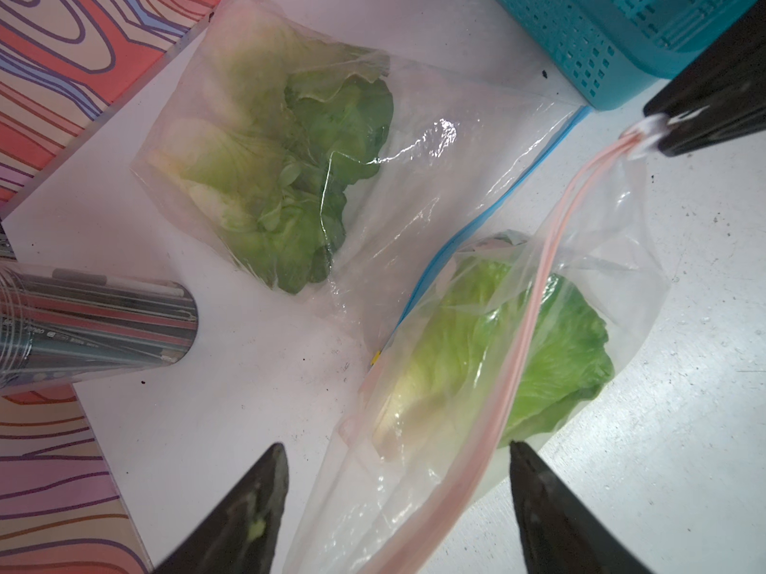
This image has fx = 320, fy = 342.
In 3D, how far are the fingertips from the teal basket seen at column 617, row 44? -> 248 mm
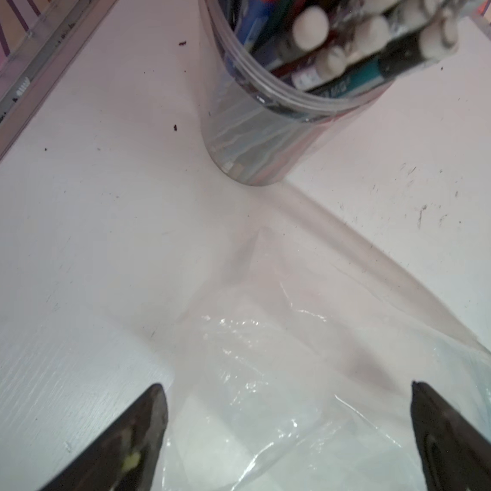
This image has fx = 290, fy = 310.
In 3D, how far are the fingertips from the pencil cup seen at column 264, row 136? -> 117 mm
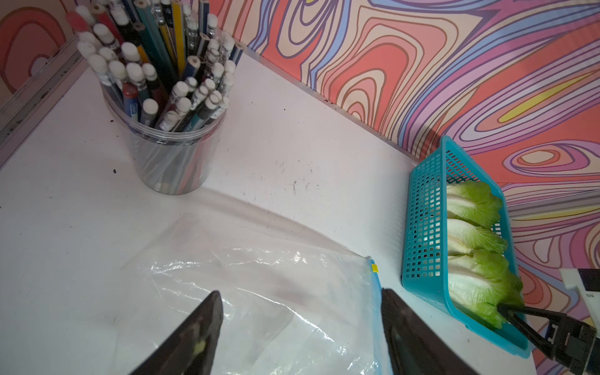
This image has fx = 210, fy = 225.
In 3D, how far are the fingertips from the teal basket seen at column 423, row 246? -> 383 mm
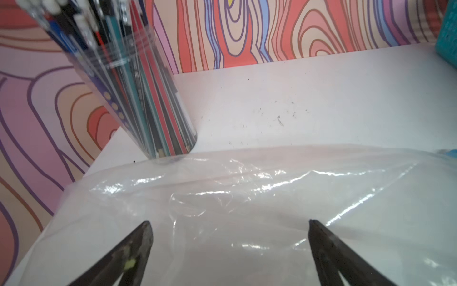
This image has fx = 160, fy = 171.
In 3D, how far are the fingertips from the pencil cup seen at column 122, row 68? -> 155 mm
